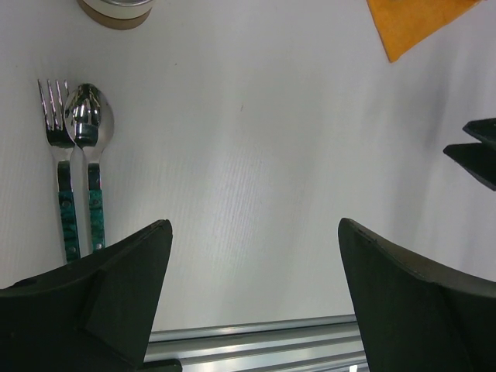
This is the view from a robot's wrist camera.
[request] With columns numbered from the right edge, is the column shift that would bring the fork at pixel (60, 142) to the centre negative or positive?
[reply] Negative.
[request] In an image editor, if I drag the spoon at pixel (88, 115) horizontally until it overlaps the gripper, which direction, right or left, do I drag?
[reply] Right.
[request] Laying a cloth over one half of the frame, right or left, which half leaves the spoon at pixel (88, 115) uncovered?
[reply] Right.
